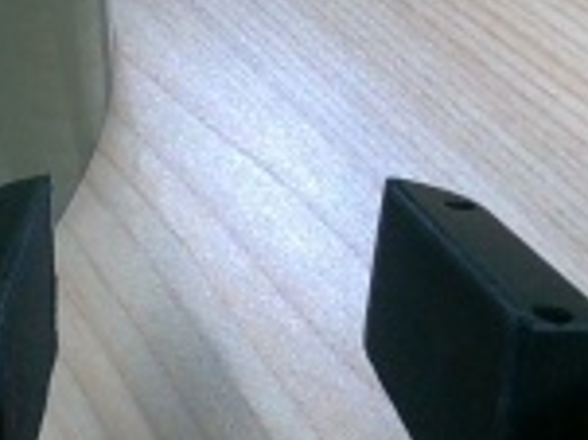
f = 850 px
> Estimate the real-world distance between the surface at column 418, row 122 and the surface at column 340, row 91.
The straight-line distance between the surface at column 418, row 122 and the surface at column 340, row 91 is 0.016 m.
> Compute the norm of the vector from the surface at column 465, row 157 to the surface at column 449, row 200.
In the real scene, the surface at column 465, row 157 and the surface at column 449, row 200 are separated by 0.071 m, point to point.
> Which is closest to the camera between the surface at column 535, row 29 and the surface at column 110, row 220?
For the surface at column 535, row 29 versus the surface at column 110, row 220, closer to the camera is the surface at column 110, row 220.
> How far from the camera would you say the surface at column 340, row 91 is?
Seen from the camera, the surface at column 340, row 91 lies at a depth of 0.174 m.
> Which is further off, the surface at column 515, row 223 or the surface at column 449, row 200?
From the camera's viewpoint, the farther of the surface at column 515, row 223 and the surface at column 449, row 200 is the surface at column 515, row 223.
